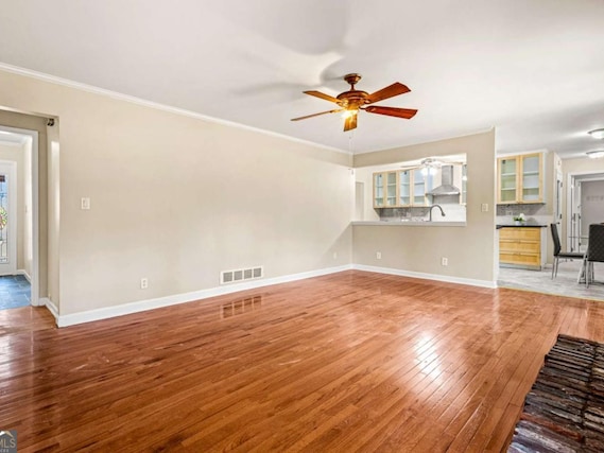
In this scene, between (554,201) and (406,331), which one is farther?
(554,201)

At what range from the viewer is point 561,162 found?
315 inches

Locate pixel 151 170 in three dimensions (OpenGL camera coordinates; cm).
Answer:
(-189, 70, -392)

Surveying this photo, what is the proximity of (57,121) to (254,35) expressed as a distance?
236cm

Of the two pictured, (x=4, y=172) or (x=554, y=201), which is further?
(x=554, y=201)

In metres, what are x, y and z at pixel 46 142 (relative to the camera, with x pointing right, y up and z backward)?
(-3.30, 1.08, -3.97)

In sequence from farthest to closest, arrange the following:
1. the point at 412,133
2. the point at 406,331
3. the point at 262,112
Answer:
the point at 412,133 > the point at 262,112 > the point at 406,331

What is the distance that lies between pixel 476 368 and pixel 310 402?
1.37 meters

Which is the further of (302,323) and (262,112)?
(262,112)

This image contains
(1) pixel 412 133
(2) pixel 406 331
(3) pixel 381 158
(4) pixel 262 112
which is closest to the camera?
(2) pixel 406 331

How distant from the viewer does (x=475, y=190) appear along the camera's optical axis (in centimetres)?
545

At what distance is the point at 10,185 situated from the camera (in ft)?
19.2

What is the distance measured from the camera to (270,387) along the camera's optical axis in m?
2.19

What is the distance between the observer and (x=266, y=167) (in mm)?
5358

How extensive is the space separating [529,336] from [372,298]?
1.85 metres

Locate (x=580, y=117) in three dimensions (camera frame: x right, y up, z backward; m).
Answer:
(3.95, 1.56, -4.73)

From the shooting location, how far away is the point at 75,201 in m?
3.35

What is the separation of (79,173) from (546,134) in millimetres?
7055

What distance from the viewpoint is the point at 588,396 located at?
1391 mm

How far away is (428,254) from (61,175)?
18.8 feet

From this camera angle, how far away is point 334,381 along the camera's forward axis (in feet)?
7.52

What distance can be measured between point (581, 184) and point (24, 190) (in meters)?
14.0

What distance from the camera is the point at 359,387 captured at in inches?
86.9
